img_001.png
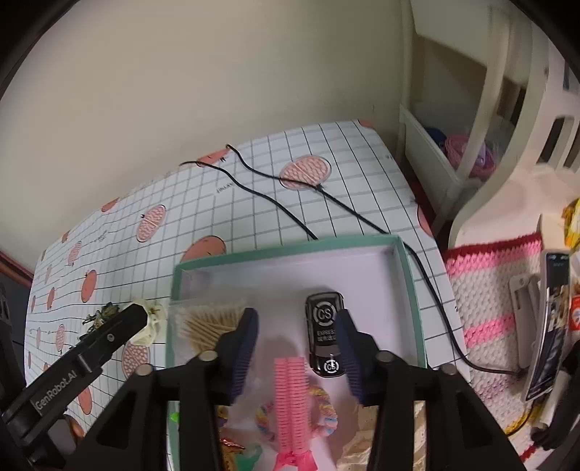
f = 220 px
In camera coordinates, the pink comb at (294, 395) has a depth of 140 millimetres.
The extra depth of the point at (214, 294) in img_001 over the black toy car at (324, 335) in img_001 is 64 millimetres.
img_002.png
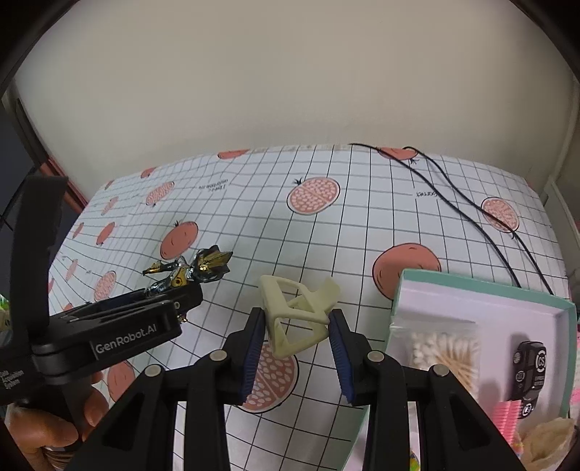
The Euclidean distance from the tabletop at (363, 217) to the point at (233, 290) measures 157 millimetres.
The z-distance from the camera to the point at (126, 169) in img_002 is 590 millimetres.
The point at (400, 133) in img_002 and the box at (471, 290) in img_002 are 290 millimetres apart.
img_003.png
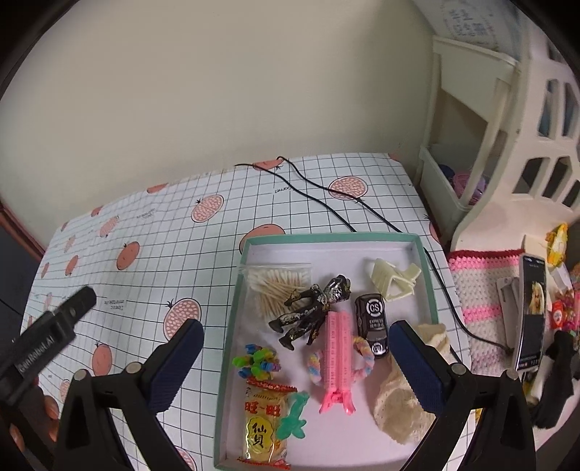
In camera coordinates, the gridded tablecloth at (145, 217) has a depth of 408 millimetres.
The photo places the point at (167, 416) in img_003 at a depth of 195 millimetres.
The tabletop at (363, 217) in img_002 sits 233 millimetres from the camera.
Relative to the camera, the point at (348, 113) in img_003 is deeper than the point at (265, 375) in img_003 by 193 millimetres.
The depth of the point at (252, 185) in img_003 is 400 millimetres.
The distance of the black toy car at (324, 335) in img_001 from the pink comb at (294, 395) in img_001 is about 51 millimetres.
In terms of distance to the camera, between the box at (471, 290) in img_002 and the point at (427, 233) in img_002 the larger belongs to the point at (427, 233) in img_002.
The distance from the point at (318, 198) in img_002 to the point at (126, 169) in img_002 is 752 millimetres.
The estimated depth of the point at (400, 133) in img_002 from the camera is 306 millimetres.
